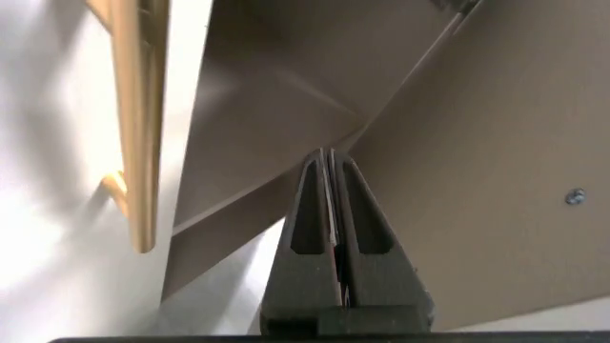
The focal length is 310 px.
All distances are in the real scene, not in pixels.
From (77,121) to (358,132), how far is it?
1.460 ft

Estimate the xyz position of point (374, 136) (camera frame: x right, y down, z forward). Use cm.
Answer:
(11.4, -6.3, 51.1)

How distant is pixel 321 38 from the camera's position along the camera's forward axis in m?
0.511

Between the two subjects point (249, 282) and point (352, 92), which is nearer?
point (352, 92)

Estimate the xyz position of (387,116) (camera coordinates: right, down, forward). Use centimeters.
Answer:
(13.0, -9.1, 48.8)

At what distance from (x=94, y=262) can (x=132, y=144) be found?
14.4 centimetres

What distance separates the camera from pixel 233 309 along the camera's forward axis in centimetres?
65.9

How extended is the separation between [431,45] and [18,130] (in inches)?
17.24

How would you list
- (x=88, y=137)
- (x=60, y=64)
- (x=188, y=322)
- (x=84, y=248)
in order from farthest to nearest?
1. (x=188, y=322)
2. (x=84, y=248)
3. (x=88, y=137)
4. (x=60, y=64)

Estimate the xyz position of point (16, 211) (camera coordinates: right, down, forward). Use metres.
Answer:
(-0.125, 0.016, 0.134)

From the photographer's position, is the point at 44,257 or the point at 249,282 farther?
the point at 249,282

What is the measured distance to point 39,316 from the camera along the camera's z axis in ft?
0.657

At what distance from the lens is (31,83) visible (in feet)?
0.324

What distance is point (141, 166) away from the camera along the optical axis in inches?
3.93

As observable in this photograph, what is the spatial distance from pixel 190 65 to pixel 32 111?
2.22 inches

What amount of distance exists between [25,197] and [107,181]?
0.109 ft

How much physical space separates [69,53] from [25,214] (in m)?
0.084

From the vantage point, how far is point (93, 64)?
0.357ft

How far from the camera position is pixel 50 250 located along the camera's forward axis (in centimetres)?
16.1

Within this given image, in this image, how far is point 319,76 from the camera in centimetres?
53.2

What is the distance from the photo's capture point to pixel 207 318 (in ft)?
2.061

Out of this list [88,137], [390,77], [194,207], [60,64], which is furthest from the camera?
[390,77]
